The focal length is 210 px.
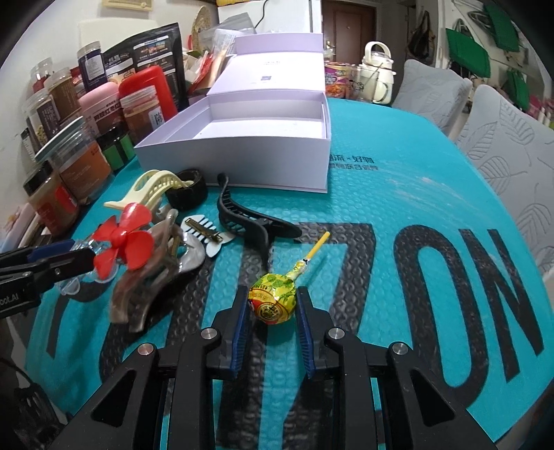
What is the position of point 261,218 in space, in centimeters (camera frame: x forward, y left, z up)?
(16.3, 0.9, 1.3)

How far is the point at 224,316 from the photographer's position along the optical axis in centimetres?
8.9

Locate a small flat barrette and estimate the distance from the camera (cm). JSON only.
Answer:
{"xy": [204, 230], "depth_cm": 17.4}

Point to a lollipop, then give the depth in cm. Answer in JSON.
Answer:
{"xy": [272, 302], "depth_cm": 10.0}

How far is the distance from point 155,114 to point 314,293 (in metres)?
0.319

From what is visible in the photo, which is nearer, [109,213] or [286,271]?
[286,271]

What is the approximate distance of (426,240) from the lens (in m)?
0.160

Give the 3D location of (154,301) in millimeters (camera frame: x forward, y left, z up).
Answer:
(139, 90, -50)

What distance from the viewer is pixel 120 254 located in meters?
0.101

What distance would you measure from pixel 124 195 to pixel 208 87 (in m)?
0.330

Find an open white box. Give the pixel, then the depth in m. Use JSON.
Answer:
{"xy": [242, 145], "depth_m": 0.183}

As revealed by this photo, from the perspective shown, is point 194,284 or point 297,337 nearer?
point 297,337

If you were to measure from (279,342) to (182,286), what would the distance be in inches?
3.25

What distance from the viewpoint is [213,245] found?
0.167 meters

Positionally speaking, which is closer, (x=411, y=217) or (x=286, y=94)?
(x=411, y=217)

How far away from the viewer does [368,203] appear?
19.3cm

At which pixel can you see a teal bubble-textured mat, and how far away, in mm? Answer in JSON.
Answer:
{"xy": [381, 194], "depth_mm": 201}

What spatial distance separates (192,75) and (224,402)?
1.963 feet

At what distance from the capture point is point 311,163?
18.5 cm

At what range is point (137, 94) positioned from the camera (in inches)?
8.20

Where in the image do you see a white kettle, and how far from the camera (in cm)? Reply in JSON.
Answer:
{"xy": [379, 74], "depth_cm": 37.3}

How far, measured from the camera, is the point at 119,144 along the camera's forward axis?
0.897 ft
